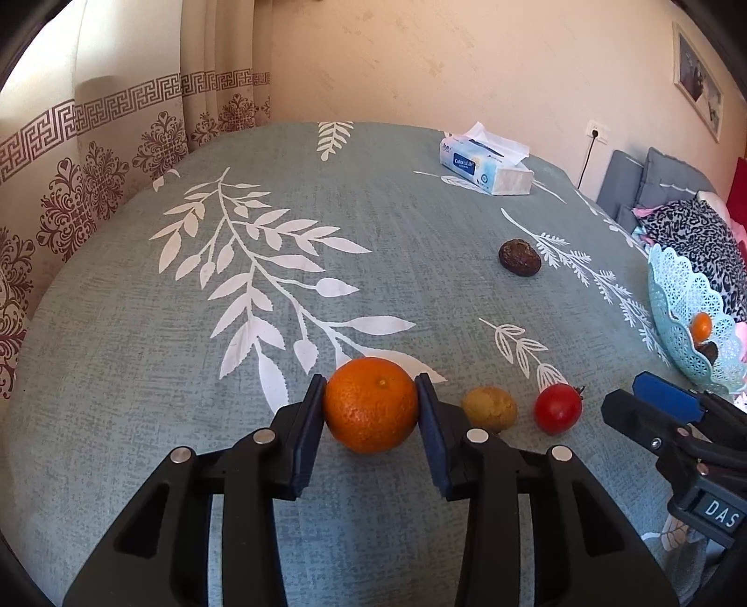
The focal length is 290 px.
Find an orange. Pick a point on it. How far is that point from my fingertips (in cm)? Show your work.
Where the fingertips would meet: at (369, 383), depth ~ 13.1 cm
Orange: at (369, 395), depth ~ 9.9 cm
Ahead = object depth - fingertip depth = 9.9 - 13.1 = -3.2 cm
Right of the fingertips ~ 0.0 cm
Down from the fingertips ~ -0.4 cm
Straight-line distance = sqrt(ahead**2 + right**2 + down**2) = sqrt((-3.2)**2 + 0.0**2 + (-0.4)**2) = 3.2 cm
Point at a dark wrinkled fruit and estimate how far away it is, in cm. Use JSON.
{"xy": [517, 256], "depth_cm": 22.1}
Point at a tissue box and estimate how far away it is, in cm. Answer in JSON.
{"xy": [470, 158], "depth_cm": 34.4}
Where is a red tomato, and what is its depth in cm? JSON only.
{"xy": [559, 403], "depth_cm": 12.4}
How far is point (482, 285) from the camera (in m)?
0.21
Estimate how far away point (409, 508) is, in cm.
10.3
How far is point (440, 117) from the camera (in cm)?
93.6
